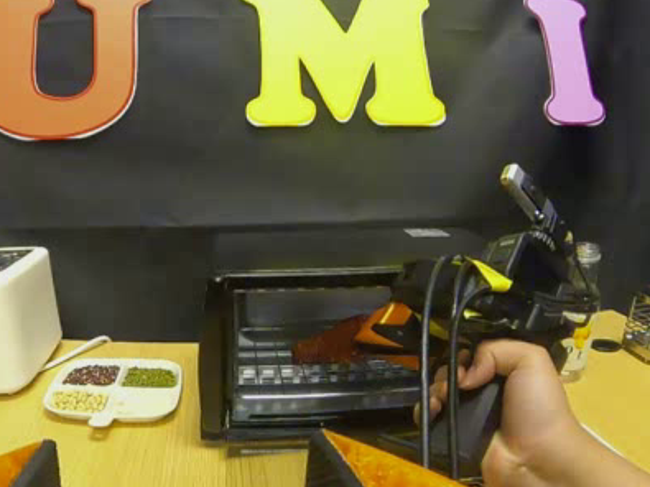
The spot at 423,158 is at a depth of 851 millimetres.
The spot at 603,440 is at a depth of 474 millimetres.
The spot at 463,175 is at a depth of 864 millimetres.
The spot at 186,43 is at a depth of 742 millimetres.
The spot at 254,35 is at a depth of 766 millimetres.
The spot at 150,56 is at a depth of 730 millimetres.
